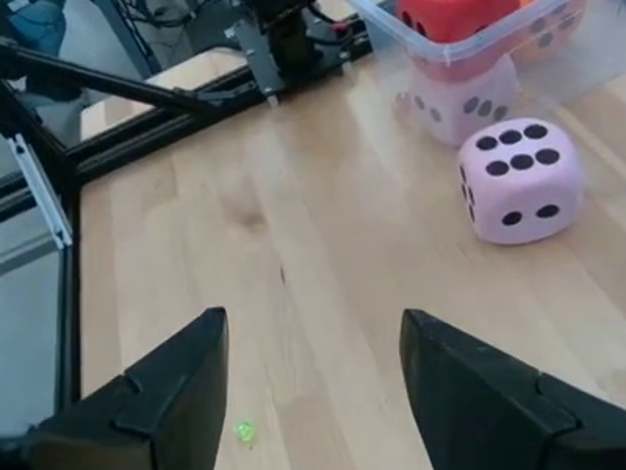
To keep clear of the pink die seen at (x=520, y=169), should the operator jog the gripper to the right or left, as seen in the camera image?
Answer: Left
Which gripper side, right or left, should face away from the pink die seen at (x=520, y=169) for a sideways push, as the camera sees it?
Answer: Left
